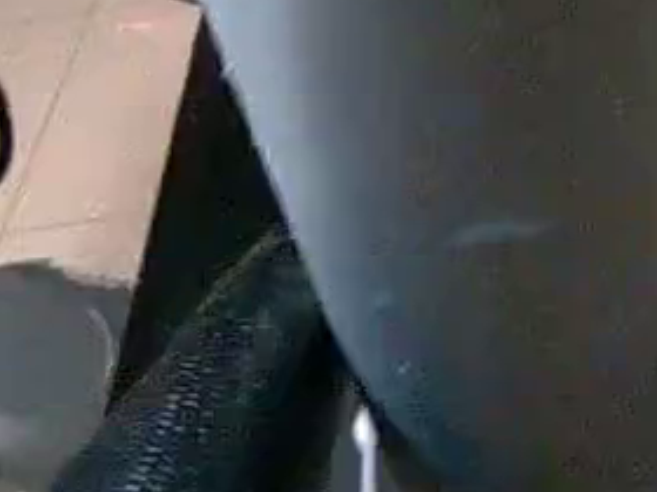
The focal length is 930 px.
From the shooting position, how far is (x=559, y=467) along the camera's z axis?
0.263ft

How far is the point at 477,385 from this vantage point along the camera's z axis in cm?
7.5

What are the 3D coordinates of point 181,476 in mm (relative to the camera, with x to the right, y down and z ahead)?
(-10, 17, 70)

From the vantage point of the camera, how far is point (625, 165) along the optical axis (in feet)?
0.192

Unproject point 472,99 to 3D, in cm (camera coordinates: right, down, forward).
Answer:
(0.9, -0.9, 5.5)

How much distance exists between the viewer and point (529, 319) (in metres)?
0.068

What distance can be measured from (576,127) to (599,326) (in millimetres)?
19

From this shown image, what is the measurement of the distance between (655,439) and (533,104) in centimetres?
3.8

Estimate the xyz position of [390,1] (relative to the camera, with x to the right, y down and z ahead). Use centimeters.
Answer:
(0.4, -1.4, 5.2)

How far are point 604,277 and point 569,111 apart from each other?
1.5 centimetres

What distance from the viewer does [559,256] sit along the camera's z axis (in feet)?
0.210

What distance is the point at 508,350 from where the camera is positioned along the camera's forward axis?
0.234ft

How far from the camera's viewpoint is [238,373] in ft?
0.260

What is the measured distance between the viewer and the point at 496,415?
0.077m

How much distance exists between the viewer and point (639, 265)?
65 mm
